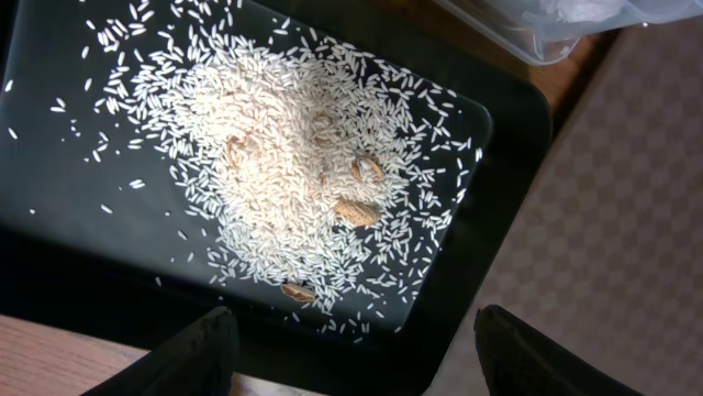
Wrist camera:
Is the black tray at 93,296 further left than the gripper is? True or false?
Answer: true
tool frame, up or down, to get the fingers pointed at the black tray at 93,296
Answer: down
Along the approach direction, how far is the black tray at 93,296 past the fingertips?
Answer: 7.2 centimetres
